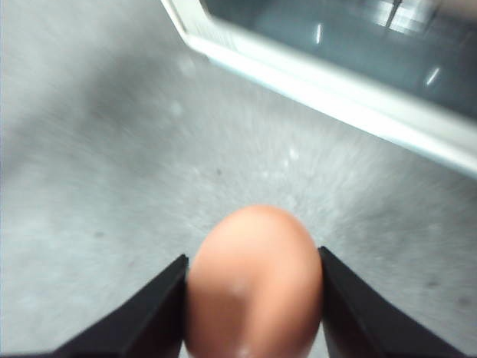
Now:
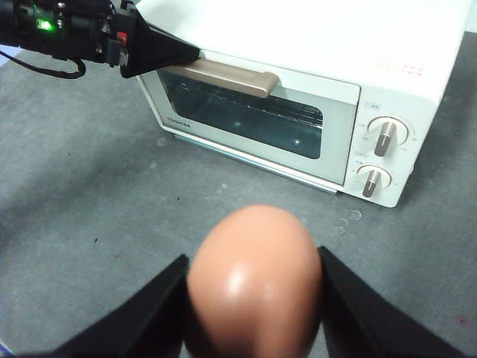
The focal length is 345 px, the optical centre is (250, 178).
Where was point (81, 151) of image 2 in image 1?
[67, 80]
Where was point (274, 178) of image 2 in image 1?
[380, 145]
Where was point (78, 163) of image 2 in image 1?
[64, 100]
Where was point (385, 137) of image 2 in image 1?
out of view
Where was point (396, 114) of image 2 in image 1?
out of view
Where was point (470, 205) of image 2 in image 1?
out of view
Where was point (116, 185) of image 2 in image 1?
[122, 142]
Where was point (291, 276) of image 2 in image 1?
moved
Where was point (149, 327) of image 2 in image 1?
on the gripper
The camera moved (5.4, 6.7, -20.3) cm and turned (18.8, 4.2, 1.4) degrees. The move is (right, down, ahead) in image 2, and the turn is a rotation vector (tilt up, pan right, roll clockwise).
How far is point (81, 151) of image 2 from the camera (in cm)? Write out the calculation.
Same point in image 1: (67, 80)
Lens distortion: small
With the camera's turn undone = (67, 80) rotated by (-18.8, -4.2, -1.4) degrees = (40, 199)
Parallax in y = 199 - 151 = 48 px
Pixels from centre = 199 - 178 = 21 px
Depth = (focal length · move down - pixels from centre · move ahead) / parallax = (345 · 6.7 - 21 · (-20.3)) / 48 = (2311.5 - (-426.3)) / 48 = 2737.8 / 48 = 57.0 cm
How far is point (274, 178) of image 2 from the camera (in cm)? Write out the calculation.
Same point in image 1: (380, 145)
Lens distortion: small
With the camera's turn undone = (380, 145) rotated by (-18.8, -4.2, -1.4) degrees = (355, 256)
Parallax in x = 355 - 274 = 81 px
Pixels from centre = 355 - 250 = 105 px
Depth = (focal length · move right - pixels from centre · move ahead) / parallax = (345 · 5.4 - 105 · (-20.3)) / 81 = (1863 - (-2131.5)) / 81 = 3994.5 / 81 = 49.3 cm
